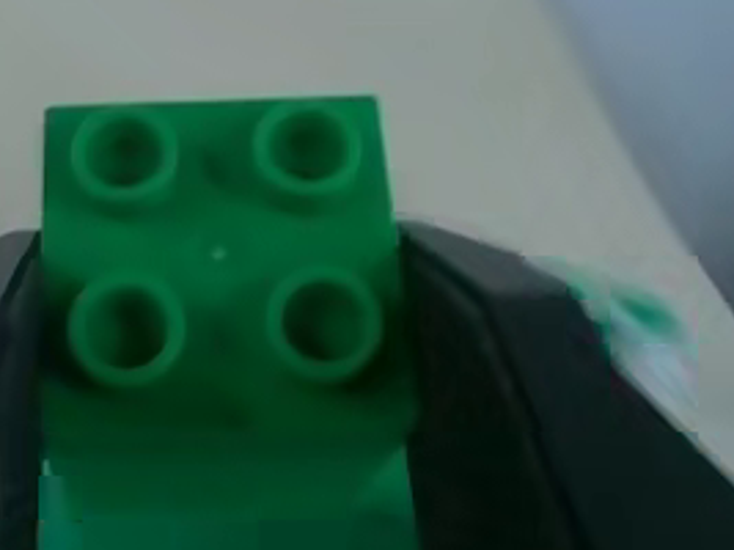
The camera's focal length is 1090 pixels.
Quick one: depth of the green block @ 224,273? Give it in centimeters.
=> 8.9
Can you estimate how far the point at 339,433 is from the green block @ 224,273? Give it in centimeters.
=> 1.6
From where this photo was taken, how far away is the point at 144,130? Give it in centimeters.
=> 9.2
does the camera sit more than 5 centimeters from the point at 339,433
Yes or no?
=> Yes.
